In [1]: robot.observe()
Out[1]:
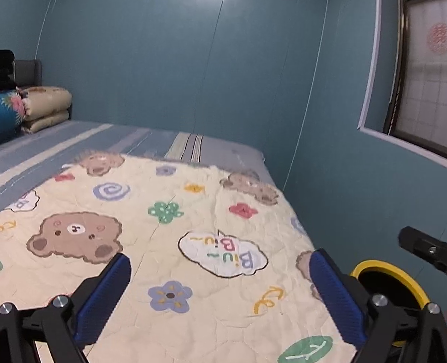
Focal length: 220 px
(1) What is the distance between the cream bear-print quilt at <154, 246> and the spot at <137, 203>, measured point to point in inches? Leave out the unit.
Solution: 7.1
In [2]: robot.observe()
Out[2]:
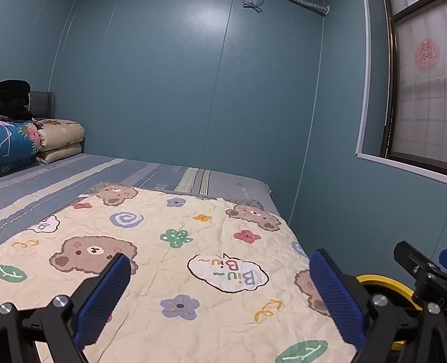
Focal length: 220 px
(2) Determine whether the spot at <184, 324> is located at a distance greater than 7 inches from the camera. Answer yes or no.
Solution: yes
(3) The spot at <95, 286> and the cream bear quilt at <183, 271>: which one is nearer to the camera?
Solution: spot at <95, 286>
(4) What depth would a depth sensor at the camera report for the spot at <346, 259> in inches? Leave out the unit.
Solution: 37.5
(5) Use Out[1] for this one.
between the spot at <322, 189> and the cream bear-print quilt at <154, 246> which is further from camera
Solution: spot at <322, 189>
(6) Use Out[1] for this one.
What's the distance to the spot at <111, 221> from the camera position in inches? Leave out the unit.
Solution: 19.5
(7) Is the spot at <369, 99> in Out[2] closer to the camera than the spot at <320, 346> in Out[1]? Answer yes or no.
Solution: no
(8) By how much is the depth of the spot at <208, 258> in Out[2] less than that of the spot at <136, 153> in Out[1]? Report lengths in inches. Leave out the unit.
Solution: 21.6
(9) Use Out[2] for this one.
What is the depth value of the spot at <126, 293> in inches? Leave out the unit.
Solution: 15.1
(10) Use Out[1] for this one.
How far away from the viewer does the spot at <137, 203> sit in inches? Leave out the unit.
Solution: 23.2
